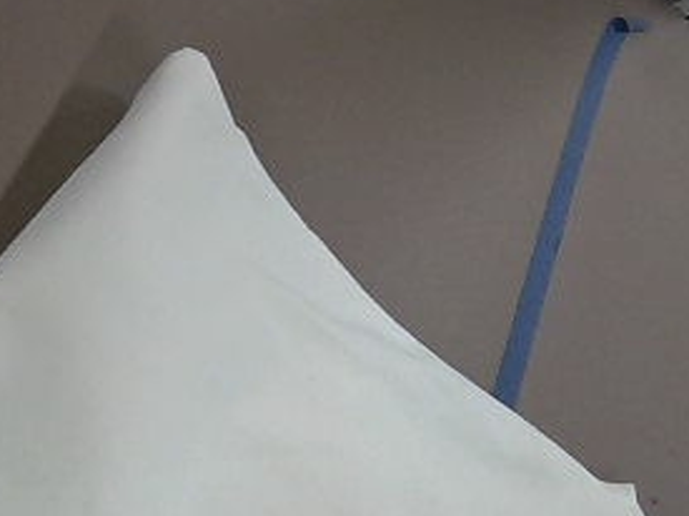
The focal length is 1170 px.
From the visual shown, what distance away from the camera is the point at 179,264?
0.283 meters

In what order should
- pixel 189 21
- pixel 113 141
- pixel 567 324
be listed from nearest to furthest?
1. pixel 113 141
2. pixel 189 21
3. pixel 567 324

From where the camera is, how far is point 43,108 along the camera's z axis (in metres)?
0.267

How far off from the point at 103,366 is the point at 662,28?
0.295 m

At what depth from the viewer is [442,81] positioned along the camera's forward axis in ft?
1.219

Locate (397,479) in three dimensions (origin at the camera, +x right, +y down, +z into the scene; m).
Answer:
(0.014, 0.059, 0.317)

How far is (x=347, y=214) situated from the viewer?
329 millimetres

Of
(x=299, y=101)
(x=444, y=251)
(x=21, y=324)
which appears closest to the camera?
(x=21, y=324)

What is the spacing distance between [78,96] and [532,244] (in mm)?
167

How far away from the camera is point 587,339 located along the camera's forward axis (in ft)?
1.280

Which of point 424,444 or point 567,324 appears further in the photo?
point 567,324

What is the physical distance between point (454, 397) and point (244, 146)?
0.316 ft

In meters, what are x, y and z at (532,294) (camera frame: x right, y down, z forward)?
(0.058, 0.011, 0.377)

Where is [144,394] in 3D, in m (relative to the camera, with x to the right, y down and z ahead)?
(-0.046, 0.032, 0.268)

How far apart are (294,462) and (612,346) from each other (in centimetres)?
14.5

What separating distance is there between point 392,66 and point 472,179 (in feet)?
0.143

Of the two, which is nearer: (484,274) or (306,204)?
(306,204)

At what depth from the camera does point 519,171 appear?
387mm

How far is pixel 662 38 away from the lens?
1.534ft

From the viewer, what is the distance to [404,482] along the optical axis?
31.9 centimetres

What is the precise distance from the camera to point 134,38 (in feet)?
0.957

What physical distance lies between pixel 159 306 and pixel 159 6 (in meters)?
0.081

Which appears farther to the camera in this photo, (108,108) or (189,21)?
(189,21)
